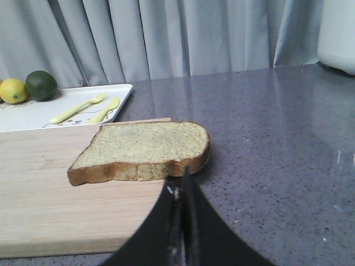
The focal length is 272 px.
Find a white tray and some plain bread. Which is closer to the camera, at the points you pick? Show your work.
White tray: pixel (33, 111), depth: about 58.3 cm
Plain bread: pixel (145, 150), depth: about 29.6 cm
Compare the depths: 29.6 < 58.3
Closer: plain bread
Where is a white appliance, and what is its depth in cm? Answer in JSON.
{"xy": [338, 33], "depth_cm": 56.7}
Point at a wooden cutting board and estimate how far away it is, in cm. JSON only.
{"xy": [38, 188], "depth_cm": 28.1}
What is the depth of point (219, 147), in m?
0.360
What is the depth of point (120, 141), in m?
0.326
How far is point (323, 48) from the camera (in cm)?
62.5
